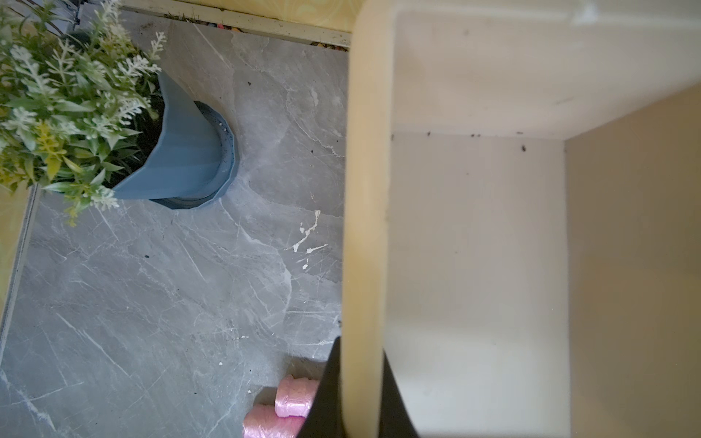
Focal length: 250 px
Distance the end effector must still advance to draw level with the pink roll at (x=295, y=391)?
A) 11 centimetres B) 16 centimetres
Answer:
A
How much does the wrist need to advance for the fingertips to be even with the plant at (x=79, y=90)?
A) 12 centimetres B) 21 centimetres
Answer:
A
What move in the plane normal to the approach direction makes the tool tip face the pink roll at (x=295, y=391) head-on?
A) 7 centimetres to the left; 22 centimetres up B) 7 centimetres to the right; 22 centimetres up C) 7 centimetres to the left; 22 centimetres down D) 7 centimetres to the right; 22 centimetres down
Answer:
C
How far must the end effector travel sideways and vertically to aim directly at the plant at (x=79, y=90)?
A) 18 centimetres to the right; 8 centimetres up B) 18 centimetres to the right; 8 centimetres down C) 18 centimetres to the left; 8 centimetres down D) 18 centimetres to the left; 8 centimetres up
Answer:
D
